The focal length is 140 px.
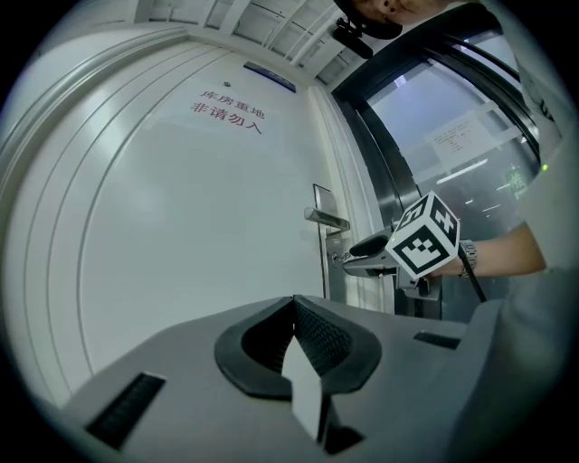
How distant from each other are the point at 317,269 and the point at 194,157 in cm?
32.9

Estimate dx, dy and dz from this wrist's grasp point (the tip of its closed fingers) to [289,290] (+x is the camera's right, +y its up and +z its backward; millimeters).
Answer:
(-8, -58, -128)

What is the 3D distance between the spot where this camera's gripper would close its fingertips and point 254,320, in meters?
0.05

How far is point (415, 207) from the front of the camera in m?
0.15

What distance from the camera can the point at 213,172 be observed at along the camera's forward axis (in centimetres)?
21.2

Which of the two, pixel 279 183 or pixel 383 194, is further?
pixel 383 194

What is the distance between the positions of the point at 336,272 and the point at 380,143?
0.83m

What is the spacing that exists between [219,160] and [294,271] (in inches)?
10.07

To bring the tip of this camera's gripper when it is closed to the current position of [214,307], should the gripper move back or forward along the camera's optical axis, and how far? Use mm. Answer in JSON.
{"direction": "forward", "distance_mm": 55}

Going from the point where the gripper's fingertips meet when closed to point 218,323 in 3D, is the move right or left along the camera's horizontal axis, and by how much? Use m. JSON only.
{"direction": "left", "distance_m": 0.050}

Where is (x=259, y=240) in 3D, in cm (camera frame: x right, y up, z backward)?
(-5.3, -1.9, -23.1)

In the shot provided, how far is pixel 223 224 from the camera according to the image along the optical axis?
0.667ft

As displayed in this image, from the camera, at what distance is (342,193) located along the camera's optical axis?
380mm

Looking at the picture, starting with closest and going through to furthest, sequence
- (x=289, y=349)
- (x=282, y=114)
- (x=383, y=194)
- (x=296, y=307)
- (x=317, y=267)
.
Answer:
(x=296, y=307)
(x=289, y=349)
(x=317, y=267)
(x=282, y=114)
(x=383, y=194)

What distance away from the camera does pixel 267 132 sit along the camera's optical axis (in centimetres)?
31.4

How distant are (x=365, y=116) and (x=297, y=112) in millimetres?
688

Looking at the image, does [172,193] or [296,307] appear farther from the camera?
[172,193]

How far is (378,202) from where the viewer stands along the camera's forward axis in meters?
0.56

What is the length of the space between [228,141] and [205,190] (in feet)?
0.42

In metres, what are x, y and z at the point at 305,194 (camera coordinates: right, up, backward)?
(0.038, 0.087, -0.327)

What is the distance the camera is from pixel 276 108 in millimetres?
376

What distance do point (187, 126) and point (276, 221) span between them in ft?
0.90

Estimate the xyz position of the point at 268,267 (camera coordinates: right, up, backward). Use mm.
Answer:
(-37, -64, -228)

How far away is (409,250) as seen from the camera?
0.425 feet

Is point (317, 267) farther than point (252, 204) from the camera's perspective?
Yes

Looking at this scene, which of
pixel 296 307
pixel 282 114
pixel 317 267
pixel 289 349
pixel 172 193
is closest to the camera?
pixel 296 307

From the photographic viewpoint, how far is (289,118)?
0.40 meters
